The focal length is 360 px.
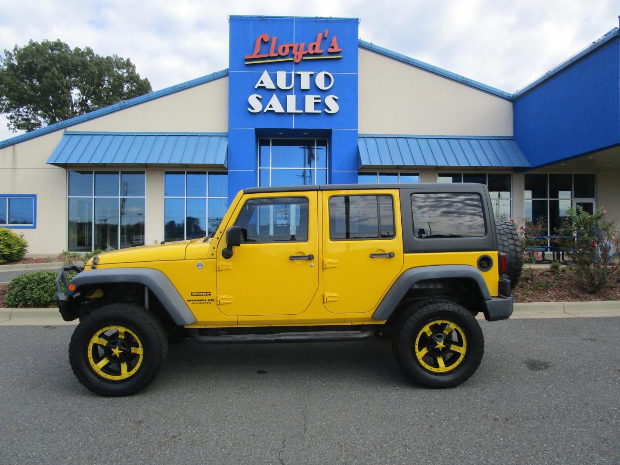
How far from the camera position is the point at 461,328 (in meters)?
3.41

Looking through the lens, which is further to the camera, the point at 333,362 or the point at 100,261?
the point at 333,362

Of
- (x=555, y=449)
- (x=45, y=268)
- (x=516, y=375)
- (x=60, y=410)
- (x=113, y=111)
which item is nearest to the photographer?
(x=555, y=449)

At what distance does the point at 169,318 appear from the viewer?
3645mm

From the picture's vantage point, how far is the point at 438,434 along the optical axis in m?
2.70

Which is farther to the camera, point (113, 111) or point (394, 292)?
point (113, 111)

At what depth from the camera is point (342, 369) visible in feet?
13.0

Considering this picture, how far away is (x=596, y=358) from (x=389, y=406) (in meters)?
2.91

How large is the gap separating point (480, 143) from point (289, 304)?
14.3 meters

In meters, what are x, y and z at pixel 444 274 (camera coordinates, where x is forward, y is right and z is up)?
(3.40, 1.28, -0.40)

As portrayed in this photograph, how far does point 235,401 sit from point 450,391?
2.01m

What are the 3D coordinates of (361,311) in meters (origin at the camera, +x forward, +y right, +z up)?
(3.49, 0.50, -0.77)

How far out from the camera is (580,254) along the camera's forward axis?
7133 mm

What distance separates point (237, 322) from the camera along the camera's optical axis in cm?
346

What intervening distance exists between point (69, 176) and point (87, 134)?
6.34 ft

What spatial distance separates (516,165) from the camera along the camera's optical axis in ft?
47.1

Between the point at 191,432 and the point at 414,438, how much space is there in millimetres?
1695

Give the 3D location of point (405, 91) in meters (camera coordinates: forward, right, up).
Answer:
(15.09, 4.03, 5.98)

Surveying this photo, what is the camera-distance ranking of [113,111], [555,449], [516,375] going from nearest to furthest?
[555,449], [516,375], [113,111]

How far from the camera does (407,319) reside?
3.42 metres

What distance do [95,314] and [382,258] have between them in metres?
2.73

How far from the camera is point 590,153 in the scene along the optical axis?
38.2 ft

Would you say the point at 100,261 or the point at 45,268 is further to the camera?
the point at 45,268
